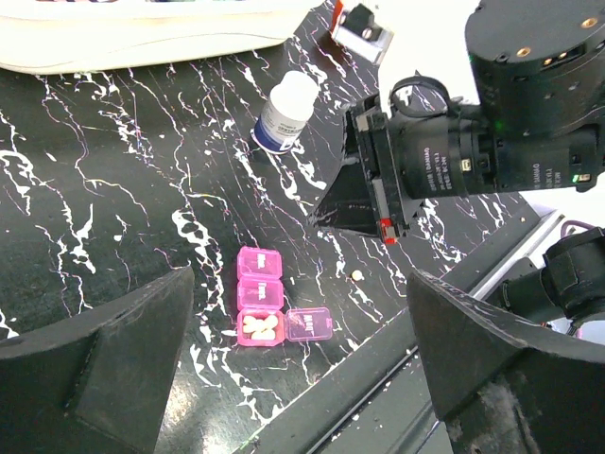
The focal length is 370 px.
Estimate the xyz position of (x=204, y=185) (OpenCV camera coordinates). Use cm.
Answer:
(-10.1, -4.5, 37.5)

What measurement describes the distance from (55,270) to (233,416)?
0.177 meters

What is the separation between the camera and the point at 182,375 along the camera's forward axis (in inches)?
11.17

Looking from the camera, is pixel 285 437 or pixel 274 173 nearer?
pixel 285 437

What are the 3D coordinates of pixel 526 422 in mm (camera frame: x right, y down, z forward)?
(43, 37, 71)

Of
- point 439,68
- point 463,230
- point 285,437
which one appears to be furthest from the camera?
point 439,68

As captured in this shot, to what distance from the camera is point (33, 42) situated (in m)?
0.309

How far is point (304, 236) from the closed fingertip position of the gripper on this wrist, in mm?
251

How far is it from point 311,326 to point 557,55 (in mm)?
249

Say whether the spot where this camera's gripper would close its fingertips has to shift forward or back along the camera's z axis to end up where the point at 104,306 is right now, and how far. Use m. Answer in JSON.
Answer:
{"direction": "back", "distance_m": 0.050}

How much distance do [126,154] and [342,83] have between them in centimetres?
35.9

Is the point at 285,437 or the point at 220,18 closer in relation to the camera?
the point at 285,437

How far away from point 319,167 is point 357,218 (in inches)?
7.44

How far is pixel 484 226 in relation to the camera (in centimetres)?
55.7

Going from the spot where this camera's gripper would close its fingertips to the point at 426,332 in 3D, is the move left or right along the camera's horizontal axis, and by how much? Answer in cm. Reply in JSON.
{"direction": "right", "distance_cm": 4.4}

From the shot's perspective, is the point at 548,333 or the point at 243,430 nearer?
the point at 548,333

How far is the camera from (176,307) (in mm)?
129

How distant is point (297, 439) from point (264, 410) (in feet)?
0.140

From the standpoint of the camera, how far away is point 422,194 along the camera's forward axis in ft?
0.815

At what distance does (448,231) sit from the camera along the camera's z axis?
1.687 ft

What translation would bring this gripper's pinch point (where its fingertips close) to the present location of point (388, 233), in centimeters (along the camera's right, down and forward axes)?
(6.1, -1.7, 10.8)

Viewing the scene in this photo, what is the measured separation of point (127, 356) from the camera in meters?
0.093

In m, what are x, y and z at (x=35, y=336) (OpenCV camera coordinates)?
(-0.057, 0.023, 0.078)

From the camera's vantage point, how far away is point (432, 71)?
74.2cm

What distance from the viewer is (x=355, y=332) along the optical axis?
0.370 m

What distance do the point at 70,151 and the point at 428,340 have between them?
344 millimetres

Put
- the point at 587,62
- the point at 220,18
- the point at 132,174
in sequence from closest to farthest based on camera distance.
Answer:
the point at 587,62, the point at 132,174, the point at 220,18
